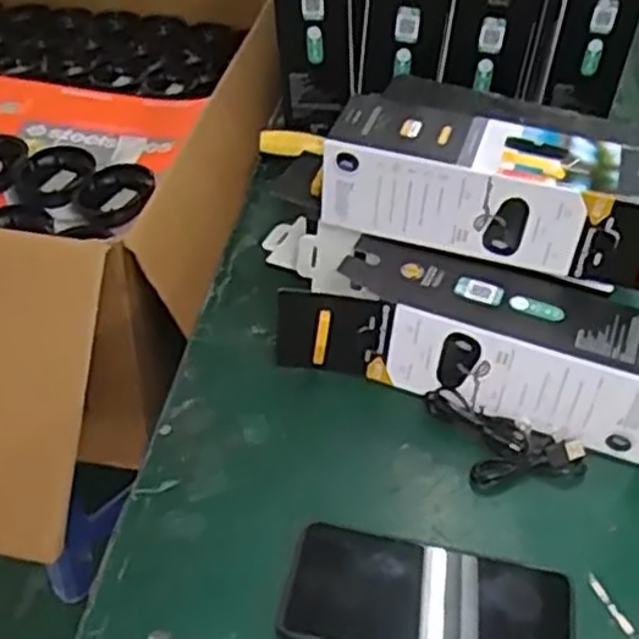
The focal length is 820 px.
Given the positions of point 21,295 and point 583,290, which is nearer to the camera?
point 583,290

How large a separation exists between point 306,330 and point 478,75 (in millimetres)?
333

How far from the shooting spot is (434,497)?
531mm

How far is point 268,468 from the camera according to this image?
1.776 feet

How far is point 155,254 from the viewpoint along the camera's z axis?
706 millimetres

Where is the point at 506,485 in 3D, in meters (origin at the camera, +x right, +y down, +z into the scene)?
(0.125, 0.111, 0.546)

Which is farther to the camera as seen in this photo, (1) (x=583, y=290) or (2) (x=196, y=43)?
(2) (x=196, y=43)

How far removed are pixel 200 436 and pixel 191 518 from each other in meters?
0.064

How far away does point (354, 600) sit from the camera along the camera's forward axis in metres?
0.473

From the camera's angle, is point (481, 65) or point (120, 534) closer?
point (120, 534)

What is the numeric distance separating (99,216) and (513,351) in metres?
0.462

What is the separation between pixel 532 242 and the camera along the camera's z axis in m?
0.578

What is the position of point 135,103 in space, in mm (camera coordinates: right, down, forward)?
(-232, -271, 1024)

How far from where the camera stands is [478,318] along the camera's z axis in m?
0.564

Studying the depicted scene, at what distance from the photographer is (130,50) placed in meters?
1.181

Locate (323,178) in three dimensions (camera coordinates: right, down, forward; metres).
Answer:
(0.003, -0.104, 0.603)

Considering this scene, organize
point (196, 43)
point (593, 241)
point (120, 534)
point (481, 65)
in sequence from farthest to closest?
point (196, 43), point (481, 65), point (593, 241), point (120, 534)

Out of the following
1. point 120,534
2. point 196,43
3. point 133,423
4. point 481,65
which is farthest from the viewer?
point 196,43

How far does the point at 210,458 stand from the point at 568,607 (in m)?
0.240

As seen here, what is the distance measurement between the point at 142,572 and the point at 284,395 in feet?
0.531

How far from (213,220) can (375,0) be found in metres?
0.254

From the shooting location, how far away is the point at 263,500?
1.715 ft

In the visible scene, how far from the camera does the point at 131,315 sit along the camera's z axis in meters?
0.710
